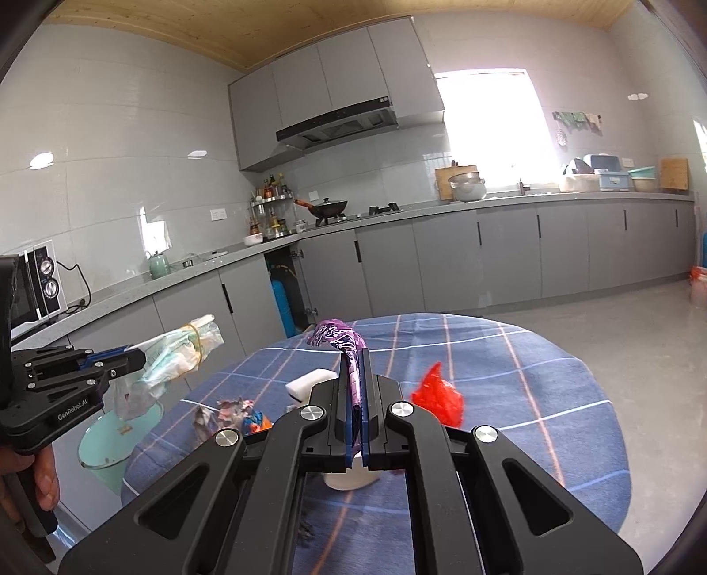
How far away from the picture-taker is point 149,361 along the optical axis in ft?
0.566

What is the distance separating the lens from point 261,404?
0.343 meters

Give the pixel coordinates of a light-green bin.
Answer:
(110, 447)

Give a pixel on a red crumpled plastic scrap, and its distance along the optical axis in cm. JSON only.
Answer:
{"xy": [437, 393], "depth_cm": 20.7}

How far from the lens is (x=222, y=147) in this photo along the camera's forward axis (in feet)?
6.278

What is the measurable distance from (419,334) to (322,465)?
40.3cm

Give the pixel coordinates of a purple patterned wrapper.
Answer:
(335, 333)

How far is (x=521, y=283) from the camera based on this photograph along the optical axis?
155.8 cm

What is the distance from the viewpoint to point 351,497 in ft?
0.599

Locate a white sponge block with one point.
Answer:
[309, 382]

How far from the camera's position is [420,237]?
1.678m

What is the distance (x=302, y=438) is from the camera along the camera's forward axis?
0.223 ft

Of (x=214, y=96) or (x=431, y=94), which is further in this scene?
(x=214, y=96)

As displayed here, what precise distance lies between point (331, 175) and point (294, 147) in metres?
0.416

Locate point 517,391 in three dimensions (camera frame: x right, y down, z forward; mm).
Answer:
(189, 114, 250)

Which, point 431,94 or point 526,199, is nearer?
point 526,199

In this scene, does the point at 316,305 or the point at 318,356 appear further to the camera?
the point at 316,305

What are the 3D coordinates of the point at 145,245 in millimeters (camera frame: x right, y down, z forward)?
(-1218, -267, 1277)

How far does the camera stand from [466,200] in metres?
1.591

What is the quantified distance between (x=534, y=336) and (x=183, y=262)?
66.83 inches

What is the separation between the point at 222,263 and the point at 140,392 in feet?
3.803
